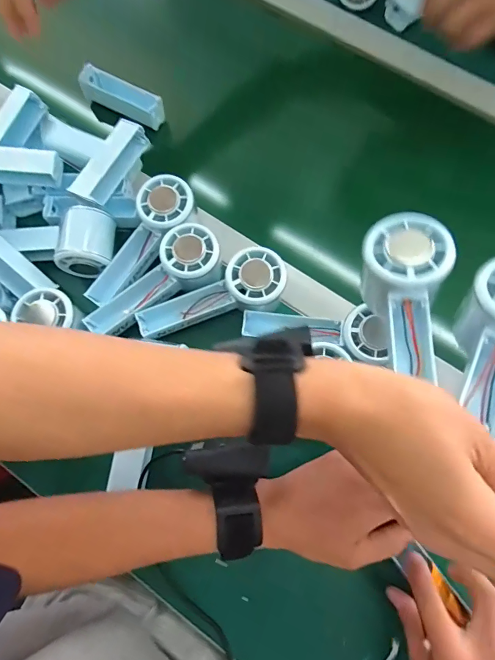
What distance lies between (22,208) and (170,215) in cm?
19.9

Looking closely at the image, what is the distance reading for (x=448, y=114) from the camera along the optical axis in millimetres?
667

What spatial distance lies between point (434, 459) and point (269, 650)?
0.284 m

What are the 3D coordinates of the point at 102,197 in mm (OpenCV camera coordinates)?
(-153, -140, 424)

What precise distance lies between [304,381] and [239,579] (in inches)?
10.31

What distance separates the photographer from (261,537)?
308mm

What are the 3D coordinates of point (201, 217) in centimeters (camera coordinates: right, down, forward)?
(-5.3, -12.9, 46.1)

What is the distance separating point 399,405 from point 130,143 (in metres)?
0.384

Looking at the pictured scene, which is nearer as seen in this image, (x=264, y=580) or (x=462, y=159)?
(x=264, y=580)

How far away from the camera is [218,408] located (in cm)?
21.4

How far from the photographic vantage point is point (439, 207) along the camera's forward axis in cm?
75.7

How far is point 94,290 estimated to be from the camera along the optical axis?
410mm

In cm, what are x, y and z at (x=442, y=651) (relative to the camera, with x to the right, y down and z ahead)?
(13.6, 22.4, 28.0)

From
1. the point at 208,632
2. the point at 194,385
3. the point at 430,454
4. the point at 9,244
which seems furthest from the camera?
the point at 9,244

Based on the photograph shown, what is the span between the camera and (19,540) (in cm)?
29.4

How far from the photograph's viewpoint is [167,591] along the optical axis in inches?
13.96

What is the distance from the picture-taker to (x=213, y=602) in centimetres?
36.1

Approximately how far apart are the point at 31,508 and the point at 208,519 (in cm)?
13.5

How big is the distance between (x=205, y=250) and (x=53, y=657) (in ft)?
1.062

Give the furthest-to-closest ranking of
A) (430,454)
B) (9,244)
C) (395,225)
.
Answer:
(9,244), (395,225), (430,454)

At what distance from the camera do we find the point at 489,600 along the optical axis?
11.44 inches

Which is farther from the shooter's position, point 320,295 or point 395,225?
point 320,295
